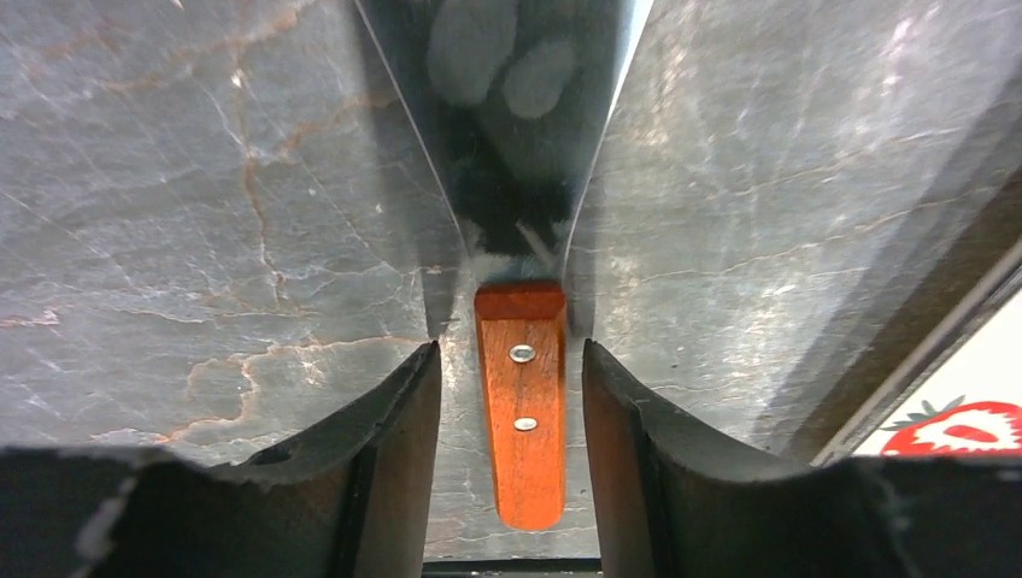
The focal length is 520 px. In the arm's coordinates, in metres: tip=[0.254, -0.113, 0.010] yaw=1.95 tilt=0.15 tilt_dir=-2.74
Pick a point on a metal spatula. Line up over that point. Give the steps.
Metal spatula: at (505, 66)
Where the gripper would land: (512, 355)
Error right in the picture ≈ 0.000 m
Error up in the picture ≈ 0.080 m
Picture right, in the arm's axes = (cos(yaw), sin(yaw)) = (cos(1.95), sin(1.95)) = (-0.370, 0.929)
Picture up, in the arm's axes = (-sin(yaw), cos(yaw)) = (-0.929, -0.370)
Move = error right * picture right + error up * picture up = 0.000 * (-0.370, 0.929) + 0.080 * (-0.929, -0.370) = (-0.074, -0.030) m
Target = tip + move = (0.254, -0.113) + (-0.074, -0.030) = (0.180, -0.143) m
Distance to move = sqrt((-0.074)^2 + (-0.030)^2) = 0.080 m
Lined up to begin with (within 0.02 m)? 0.080 >= 0.02, so no
